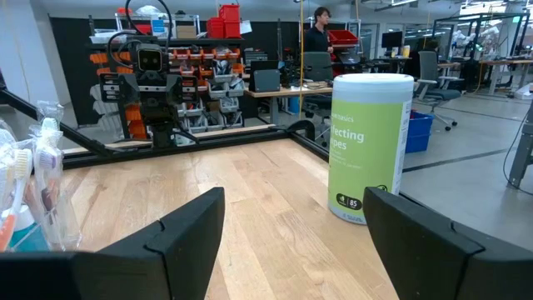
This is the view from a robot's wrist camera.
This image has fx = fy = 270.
I need to center on the green-and-white wipes canister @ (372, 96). Shift left or right? Return JSON.

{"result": "right"}

Gripper frame: the green-and-white wipes canister's up/down offset from the tool axis? In cm, please. Return JSON. Count up as positive.

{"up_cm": 0.3}

Teleop check — nudging the hand 10 centimetres forward, would it still be short of the green-and-white wipes canister? Return JSON.

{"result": true}

